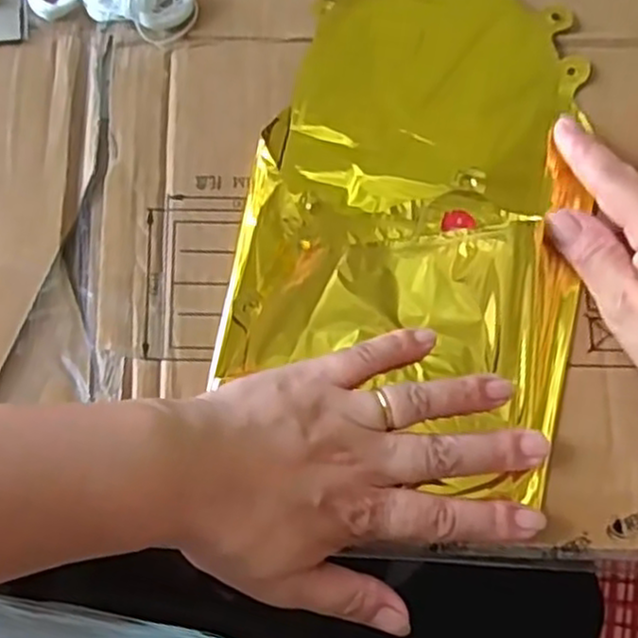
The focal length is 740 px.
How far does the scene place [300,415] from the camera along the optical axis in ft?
0.99

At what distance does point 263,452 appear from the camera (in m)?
0.29

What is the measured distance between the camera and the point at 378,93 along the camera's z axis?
15.05 inches

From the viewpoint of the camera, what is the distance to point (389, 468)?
31.0cm

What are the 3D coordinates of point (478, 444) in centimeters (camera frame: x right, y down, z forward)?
(6.7, 5.4, 32.4)

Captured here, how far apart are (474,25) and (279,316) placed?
18.5 centimetres

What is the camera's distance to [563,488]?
340 mm

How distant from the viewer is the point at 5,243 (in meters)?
0.34

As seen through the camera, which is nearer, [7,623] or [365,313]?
[365,313]

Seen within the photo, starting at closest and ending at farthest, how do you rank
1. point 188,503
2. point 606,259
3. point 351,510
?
1. point 188,503
2. point 351,510
3. point 606,259

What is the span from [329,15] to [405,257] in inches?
5.29

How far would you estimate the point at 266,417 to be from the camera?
300 millimetres

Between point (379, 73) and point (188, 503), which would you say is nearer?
point (188, 503)

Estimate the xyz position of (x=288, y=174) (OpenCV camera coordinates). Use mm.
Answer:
(-15, -68, 354)

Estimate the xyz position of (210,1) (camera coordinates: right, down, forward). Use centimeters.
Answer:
(-5.7, -16.3, 38.6)

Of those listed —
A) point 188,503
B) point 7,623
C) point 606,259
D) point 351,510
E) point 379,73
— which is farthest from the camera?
point 7,623

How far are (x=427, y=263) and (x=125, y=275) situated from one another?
141 millimetres

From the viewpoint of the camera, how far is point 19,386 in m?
0.32

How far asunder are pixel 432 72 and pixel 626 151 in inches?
3.90

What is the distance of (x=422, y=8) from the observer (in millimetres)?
397

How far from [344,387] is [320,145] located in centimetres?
12.4

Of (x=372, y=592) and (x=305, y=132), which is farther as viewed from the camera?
(x=305, y=132)
